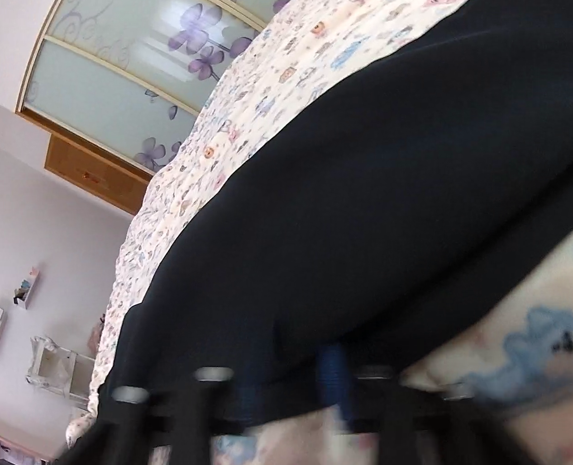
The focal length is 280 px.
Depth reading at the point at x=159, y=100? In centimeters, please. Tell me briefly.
About 190 centimetres from the camera.
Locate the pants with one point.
x=384, y=191
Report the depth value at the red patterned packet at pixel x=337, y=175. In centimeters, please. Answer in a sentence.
I can't find the red patterned packet in this picture.
